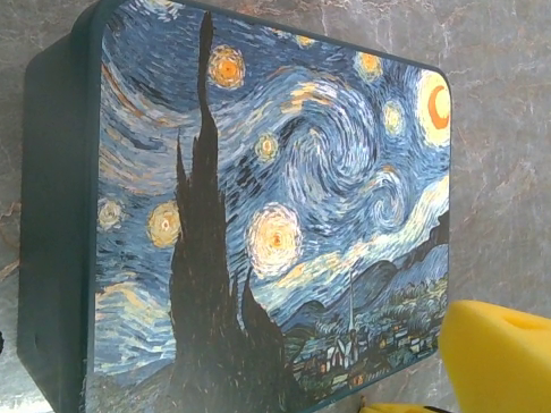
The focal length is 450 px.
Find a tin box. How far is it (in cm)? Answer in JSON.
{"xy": [274, 210], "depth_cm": 13.9}
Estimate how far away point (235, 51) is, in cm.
12.9
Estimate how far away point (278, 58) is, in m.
0.14
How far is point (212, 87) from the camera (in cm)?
12.4
